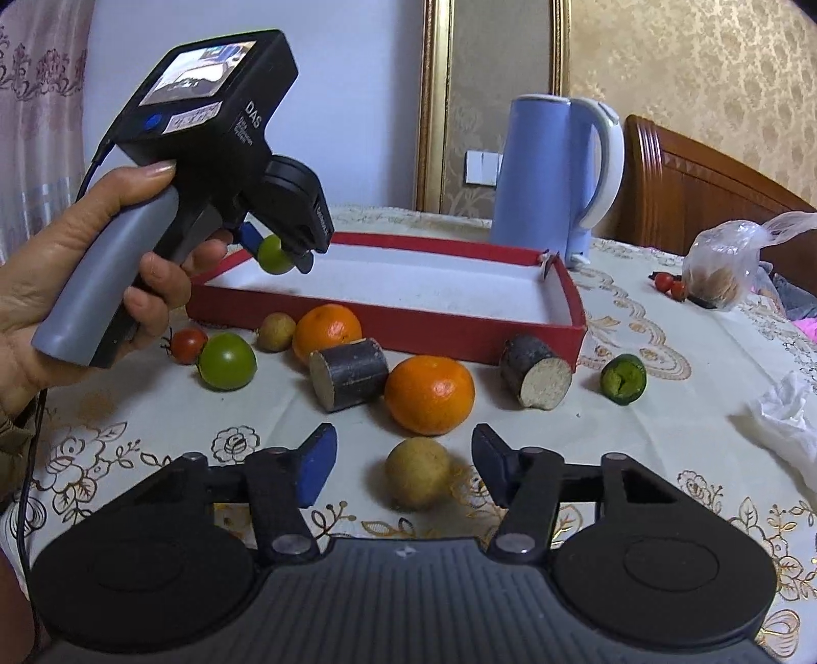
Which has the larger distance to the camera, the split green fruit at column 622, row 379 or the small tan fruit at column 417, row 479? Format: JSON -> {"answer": "split green fruit"}
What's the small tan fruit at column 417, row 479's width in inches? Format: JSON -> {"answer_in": 1.2}
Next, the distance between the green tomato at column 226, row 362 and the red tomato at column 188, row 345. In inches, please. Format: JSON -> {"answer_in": 2.0}
